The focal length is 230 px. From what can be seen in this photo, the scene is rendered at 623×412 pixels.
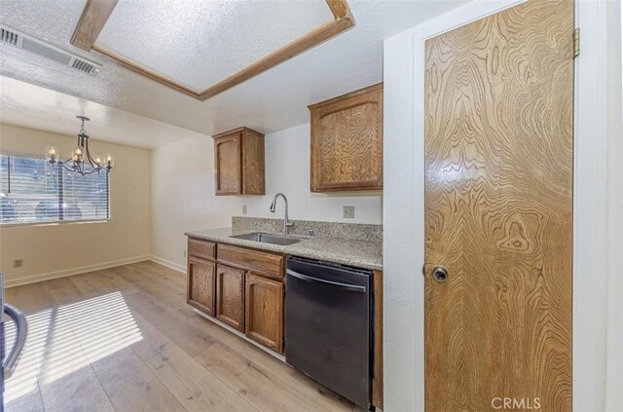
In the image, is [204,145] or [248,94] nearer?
[248,94]

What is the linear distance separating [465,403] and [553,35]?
5.46 ft

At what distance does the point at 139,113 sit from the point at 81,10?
142 cm

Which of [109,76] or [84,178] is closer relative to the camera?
[109,76]

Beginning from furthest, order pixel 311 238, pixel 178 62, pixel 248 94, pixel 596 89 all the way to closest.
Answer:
pixel 311 238 > pixel 248 94 > pixel 178 62 > pixel 596 89

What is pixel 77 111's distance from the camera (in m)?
2.73

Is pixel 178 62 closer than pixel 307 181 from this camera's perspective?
Yes

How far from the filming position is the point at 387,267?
1296 mm

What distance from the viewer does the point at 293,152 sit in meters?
2.68

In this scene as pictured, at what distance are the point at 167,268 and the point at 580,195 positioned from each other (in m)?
5.25

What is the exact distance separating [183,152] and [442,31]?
14.1 feet

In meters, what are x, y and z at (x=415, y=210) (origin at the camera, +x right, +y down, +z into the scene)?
(0.55, 0.03, 1.21)

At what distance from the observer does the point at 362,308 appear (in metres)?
1.35

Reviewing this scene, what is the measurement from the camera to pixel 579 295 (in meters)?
0.89

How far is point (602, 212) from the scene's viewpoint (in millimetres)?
858

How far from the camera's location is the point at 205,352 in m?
1.95

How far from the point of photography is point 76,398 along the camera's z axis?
1478 mm

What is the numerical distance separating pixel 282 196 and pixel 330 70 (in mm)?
1463

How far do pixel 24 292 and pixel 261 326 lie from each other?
3.74 meters

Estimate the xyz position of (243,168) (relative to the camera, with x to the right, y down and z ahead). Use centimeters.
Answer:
(-81, -46, 274)

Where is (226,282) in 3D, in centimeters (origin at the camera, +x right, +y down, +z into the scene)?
(-82, 74, 220)

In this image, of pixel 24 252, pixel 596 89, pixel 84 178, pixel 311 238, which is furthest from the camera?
pixel 84 178

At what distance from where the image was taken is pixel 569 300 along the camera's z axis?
91 centimetres
